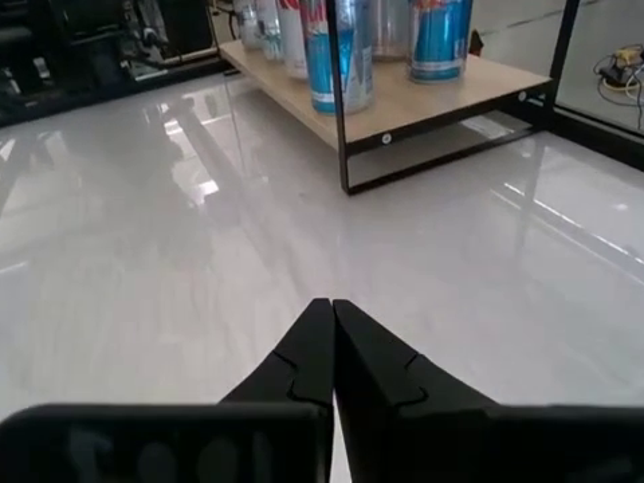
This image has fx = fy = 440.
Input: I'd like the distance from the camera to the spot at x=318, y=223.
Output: 30.9 cm
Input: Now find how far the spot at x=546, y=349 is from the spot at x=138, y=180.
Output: 34.2 cm
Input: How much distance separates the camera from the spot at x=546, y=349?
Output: 21.1 cm
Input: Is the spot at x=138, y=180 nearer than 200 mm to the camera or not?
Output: no
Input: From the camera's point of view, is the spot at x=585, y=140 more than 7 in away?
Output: yes
